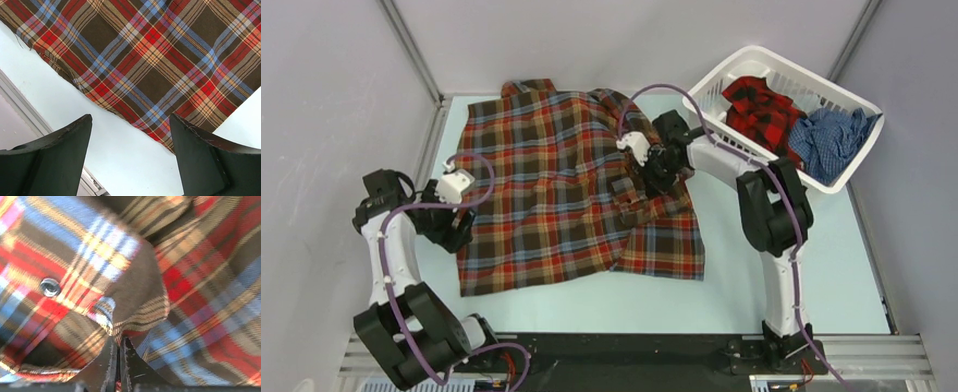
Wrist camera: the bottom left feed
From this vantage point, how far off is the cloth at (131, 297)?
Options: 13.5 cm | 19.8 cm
13.5 cm
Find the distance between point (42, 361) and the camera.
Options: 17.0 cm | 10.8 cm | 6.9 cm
17.0 cm
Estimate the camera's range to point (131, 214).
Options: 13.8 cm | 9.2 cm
13.8 cm
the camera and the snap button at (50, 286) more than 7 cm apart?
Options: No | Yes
Yes
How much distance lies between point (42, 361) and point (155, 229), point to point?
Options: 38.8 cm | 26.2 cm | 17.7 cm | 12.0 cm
12.0 cm
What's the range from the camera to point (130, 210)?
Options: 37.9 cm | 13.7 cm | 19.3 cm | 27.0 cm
13.7 cm
